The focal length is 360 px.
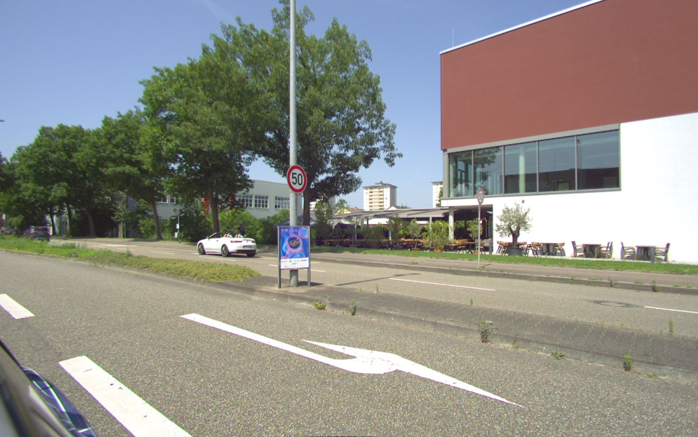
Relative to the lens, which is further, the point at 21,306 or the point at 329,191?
the point at 329,191

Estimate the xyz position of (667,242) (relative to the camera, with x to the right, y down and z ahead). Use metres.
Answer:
(16.40, 1.23, 18.38)

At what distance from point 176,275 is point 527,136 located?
2167 centimetres

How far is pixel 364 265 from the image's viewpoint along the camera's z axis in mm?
16472

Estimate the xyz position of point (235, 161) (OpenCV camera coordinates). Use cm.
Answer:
(-1037, -518, 3467)

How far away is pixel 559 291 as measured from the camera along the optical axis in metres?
9.28

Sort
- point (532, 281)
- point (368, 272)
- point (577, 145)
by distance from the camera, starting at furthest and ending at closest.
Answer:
1. point (577, 145)
2. point (368, 272)
3. point (532, 281)

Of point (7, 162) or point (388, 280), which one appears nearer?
point (388, 280)

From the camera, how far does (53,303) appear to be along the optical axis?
7.07 meters

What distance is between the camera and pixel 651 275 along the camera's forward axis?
11449 mm

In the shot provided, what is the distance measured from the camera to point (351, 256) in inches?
775

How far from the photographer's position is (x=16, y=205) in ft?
243

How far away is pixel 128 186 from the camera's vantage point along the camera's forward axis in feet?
129

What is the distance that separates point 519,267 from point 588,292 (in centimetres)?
515

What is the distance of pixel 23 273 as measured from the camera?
11.7 m

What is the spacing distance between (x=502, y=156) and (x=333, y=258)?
1341cm

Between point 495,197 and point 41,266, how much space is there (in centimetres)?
2400

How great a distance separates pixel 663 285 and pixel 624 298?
2881 millimetres

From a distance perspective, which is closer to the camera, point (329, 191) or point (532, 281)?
point (532, 281)

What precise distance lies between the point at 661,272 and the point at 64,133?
2578 inches

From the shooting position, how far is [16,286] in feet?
30.3

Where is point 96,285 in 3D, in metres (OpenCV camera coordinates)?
(-6.25, 1.67, 9.18)

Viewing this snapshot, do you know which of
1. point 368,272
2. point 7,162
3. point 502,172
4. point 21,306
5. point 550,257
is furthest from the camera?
point 7,162
